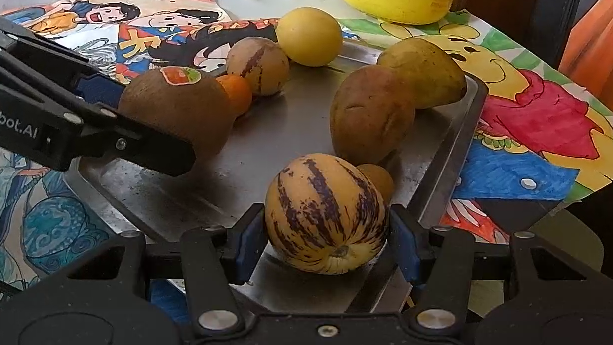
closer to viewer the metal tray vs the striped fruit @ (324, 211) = The striped fruit
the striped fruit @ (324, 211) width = 46 millimetres
